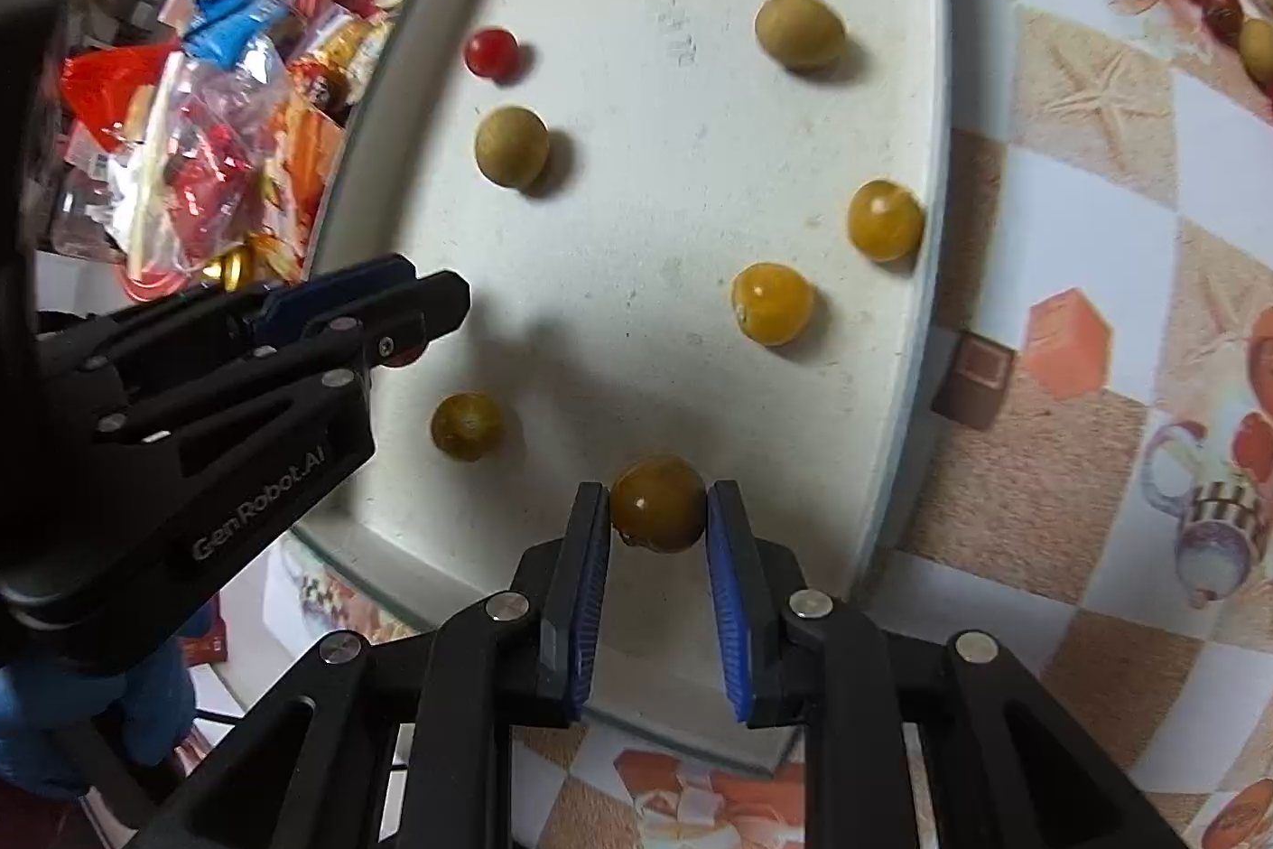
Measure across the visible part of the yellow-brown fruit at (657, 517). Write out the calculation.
Actual size ≈ 2.1 cm
Edge pixels: (657, 456), (657, 552)
Apparent size = 552 − 456 = 96 px
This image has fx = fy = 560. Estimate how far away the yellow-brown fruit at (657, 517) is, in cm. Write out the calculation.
Depth = focal length × actual size / apparent size = 560 × 2.1 / 96 = 12.2 cm
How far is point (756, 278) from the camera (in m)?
0.140
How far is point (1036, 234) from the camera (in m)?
0.133
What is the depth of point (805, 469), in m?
0.150
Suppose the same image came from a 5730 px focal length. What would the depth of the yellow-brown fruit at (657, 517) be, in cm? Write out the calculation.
Depth = focal length × actual size / apparent size = 5730 × 2.1 / 96 = 125.3 cm
